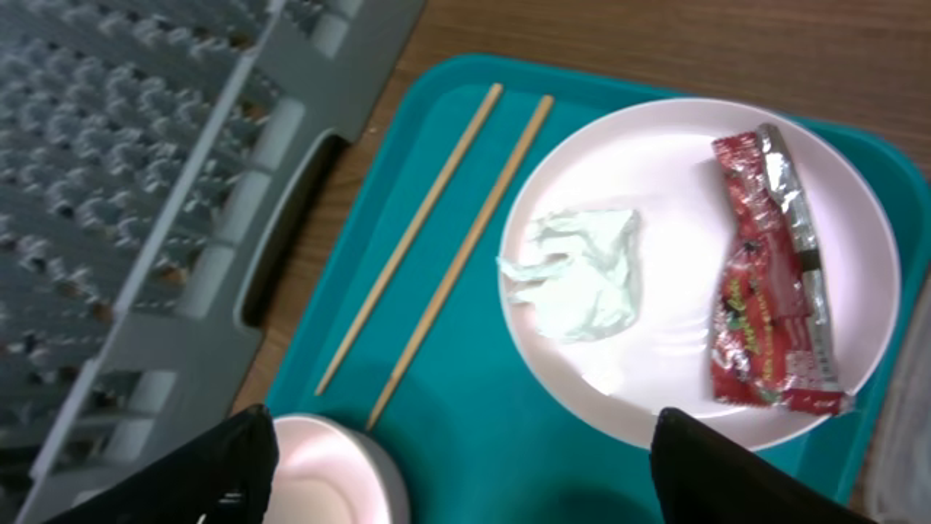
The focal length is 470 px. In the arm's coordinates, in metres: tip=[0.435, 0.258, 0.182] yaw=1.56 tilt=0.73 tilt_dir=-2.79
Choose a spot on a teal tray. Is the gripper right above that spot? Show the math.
Teal tray: at (502, 460)
Going straight down, the gripper lands at: (557, 399)
Offset right in the image ~ -0.034 m
Offset up in the image ~ -0.034 m
Image right, in the arm's axes = (cos(yaw), sin(yaw)) = (cos(1.56), sin(1.56)) = (0.011, 1.000)
Image up, in the arm's axes = (-sin(yaw), cos(yaw)) = (-1.000, 0.011)
Move = offset right * image right + offset up * image up = -0.034 * (0.011, 1.000) + (-0.034) * (-1.000, 0.011) = (0.034, -0.034) m
Target = tip + move = (0.435, 0.258) + (0.034, -0.034) = (0.469, 0.224) m
Distance to move = sqrt(0.034**2 + (-0.034)**2) = 0.048 m
Lined up (within 0.02 m)? 0.048 >= 0.02, so no
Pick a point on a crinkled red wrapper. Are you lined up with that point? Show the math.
Crinkled red wrapper: at (771, 355)
Going straight down, the gripper lands at: (557, 399)
Offset right in the image ~ 0.103 m
Offset up in the image ~ 0.022 m
Image right, in the arm's axes = (cos(yaw), sin(yaw)) = (cos(1.56), sin(1.56)) = (0.011, 1.000)
Image up, in the arm's axes = (-sin(yaw), cos(yaw)) = (-1.000, 0.011)
Move = offset right * image right + offset up * image up = 0.103 * (0.011, 1.000) + 0.022 * (-1.000, 0.011) = (-0.021, 0.103) m
Target = tip + move = (0.435, 0.258) + (-0.021, 0.103) = (0.414, 0.361) m
Distance to move = sqrt((-0.021)**2 + 0.103**2) = 0.105 m
Lined up (within 0.02 m)? 0.105 >= 0.02, so no
